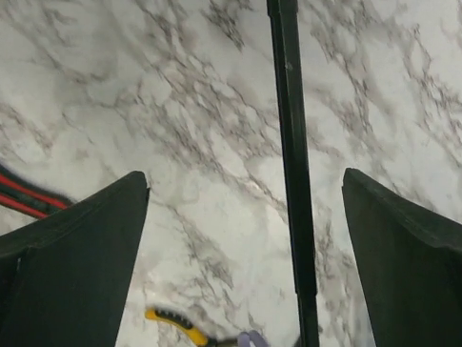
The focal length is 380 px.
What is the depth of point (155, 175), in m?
0.47
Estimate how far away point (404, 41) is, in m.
0.54
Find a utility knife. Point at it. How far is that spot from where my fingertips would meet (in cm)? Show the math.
Where the fingertips would meet: pixel (244, 177), depth ≈ 14.9 cm
Utility knife: pixel (0, 188), depth ≈ 42.2 cm
Ahead = object depth − fingertip depth = 42.2 − 14.9 = 27.3 cm
Right of the fingertips ≈ -29.0 cm
Down from the fingertips ≈ 4.9 cm
Total distance = √(ahead² + right² + down²) = √(27.3² + (-29.0)² + 4.9²) = 40.1 cm
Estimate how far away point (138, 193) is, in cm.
13.9
